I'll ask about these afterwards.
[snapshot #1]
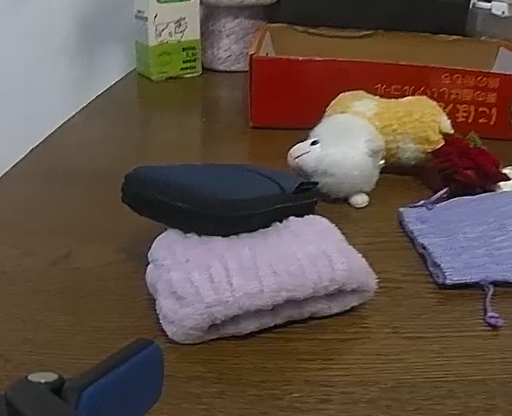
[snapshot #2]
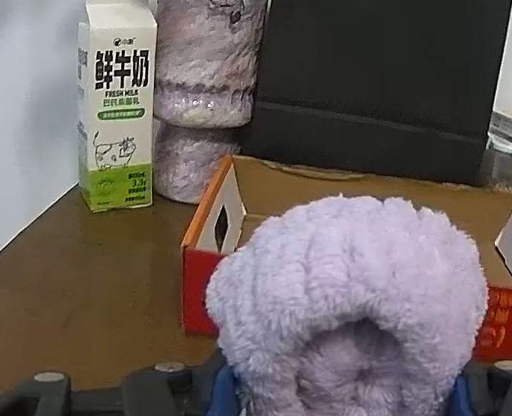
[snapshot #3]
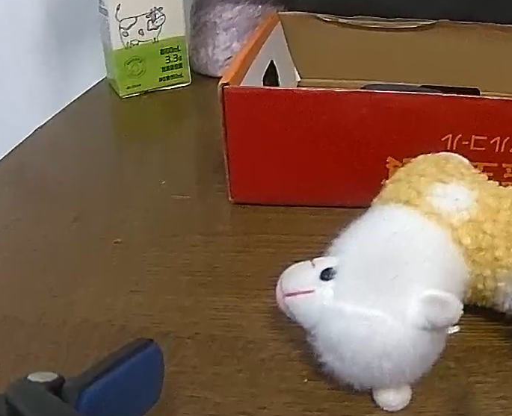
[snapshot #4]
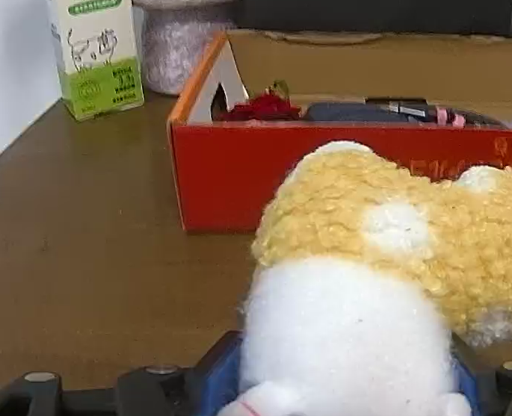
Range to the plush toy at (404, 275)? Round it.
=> 13 cm.
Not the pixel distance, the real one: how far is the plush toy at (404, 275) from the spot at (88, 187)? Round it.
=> 31 cm.
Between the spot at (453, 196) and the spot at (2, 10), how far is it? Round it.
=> 68 cm.
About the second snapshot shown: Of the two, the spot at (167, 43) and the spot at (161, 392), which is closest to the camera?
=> The spot at (161, 392).
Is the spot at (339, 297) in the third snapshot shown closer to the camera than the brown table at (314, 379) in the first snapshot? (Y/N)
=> Y.
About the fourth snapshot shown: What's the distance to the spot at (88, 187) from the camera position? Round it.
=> 40 cm.
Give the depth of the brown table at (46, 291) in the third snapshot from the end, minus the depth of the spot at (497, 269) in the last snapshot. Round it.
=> 30 cm.
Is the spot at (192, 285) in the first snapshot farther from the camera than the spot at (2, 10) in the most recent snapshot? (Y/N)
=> N.
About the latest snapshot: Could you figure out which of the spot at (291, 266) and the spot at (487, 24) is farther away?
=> The spot at (487, 24).
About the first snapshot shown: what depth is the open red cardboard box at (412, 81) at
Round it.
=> 50 cm.
